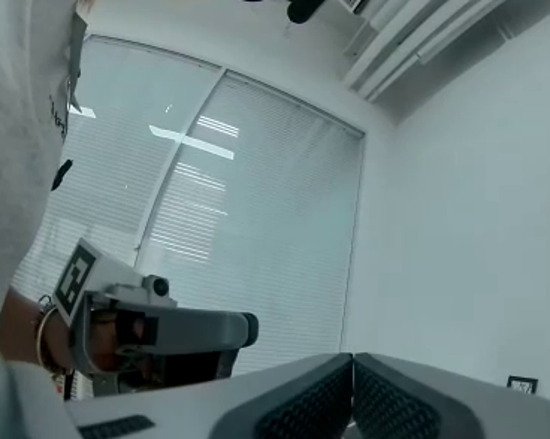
**Question:** Need the camera-distance difference: the spot at (x=257, y=115) minus the spot at (x=483, y=188). Give it in cm. No need to be exact. Don't use digits.
**Answer:** sixty-five centimetres

**Question:** Pick the farther one: the spot at (x=320, y=333) or the spot at (x=244, y=78).
**Answer:** the spot at (x=244, y=78)

**Question:** What's the depth of the spot at (x=450, y=48) in this frame (cm)? No need to be exact. Don't use digits.
**Answer:** one hundred twenty-three centimetres

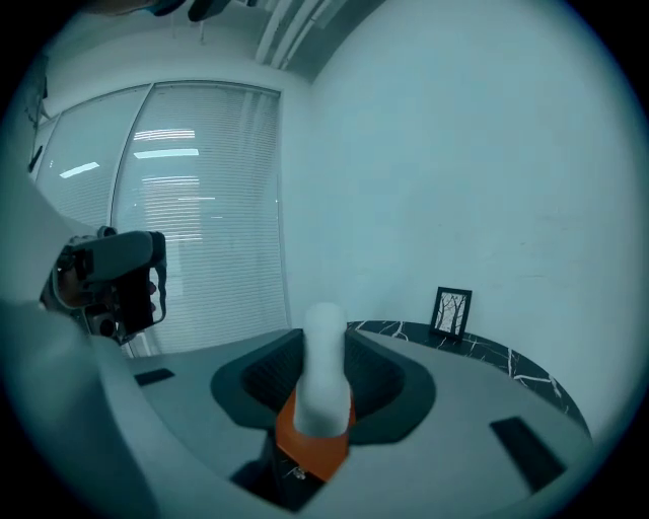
**Question:** Pick the farther one: the spot at (x=373, y=144) or the spot at (x=307, y=145).
**Answer:** the spot at (x=307, y=145)

**Question:** What's the depth of the spot at (x=249, y=205) in this frame (cm)? No need to be exact. Don't use digits.
**Answer:** eighty-nine centimetres

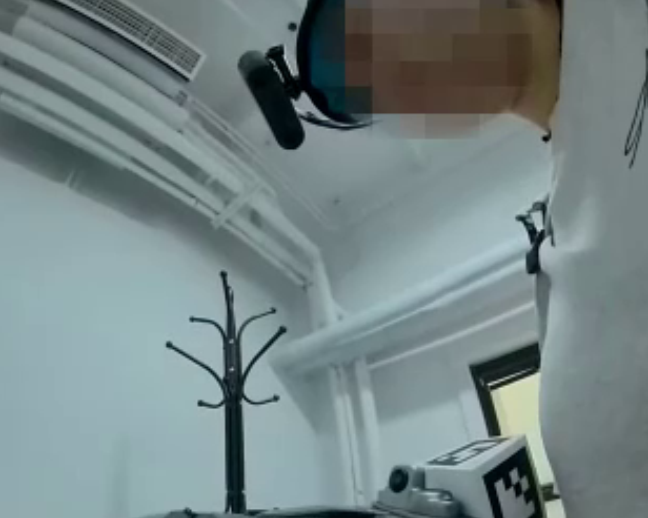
**Question:** Pick the farther one: the spot at (x=200, y=81) or the spot at (x=167, y=102).
**Answer:** the spot at (x=200, y=81)

**Question:** What's the depth of the spot at (x=217, y=224) in this frame (cm)? No need to be exact. Don't use digits.
**Answer:** two hundred three centimetres

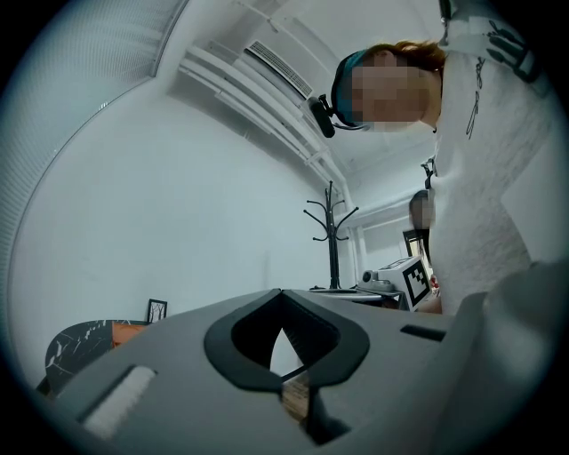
**Question:** Pick the farther one: the spot at (x=246, y=195) or the spot at (x=332, y=167).
**Answer:** the spot at (x=332, y=167)

**Question:** What's the depth of the spot at (x=215, y=299) in this frame (cm)? No need to be exact. Don't use digits.
**Answer:** eighty-three centimetres

